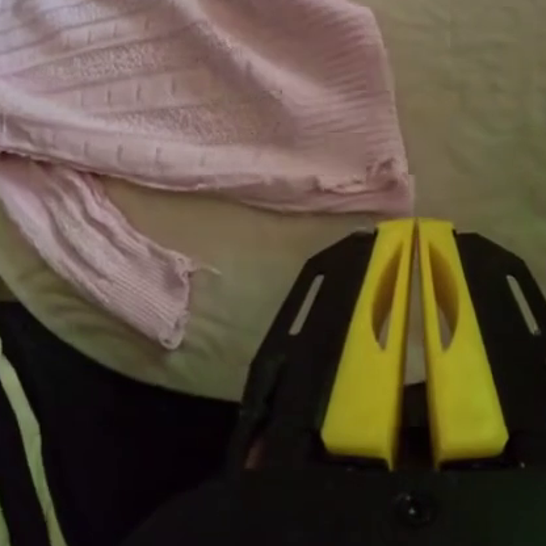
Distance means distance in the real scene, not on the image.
(1) How far is the spot at (463,49) from the spot at (101,160)?
Solution: 26.1 centimeters
(2) From this vantage point, how far off is the spot at (499,137)?
Solution: 16.2 centimeters
(3) Can you tell me which is farther away, the spot at (244,181) or the spot at (101,160)?
Solution: the spot at (101,160)
(4) Which object, the spot at (277,36) or the spot at (463,49), has more distance to the camera?
Solution: the spot at (277,36)
(5) Give the depth of the spot at (259,32) relative to the camera.
Solution: 20.8 centimeters
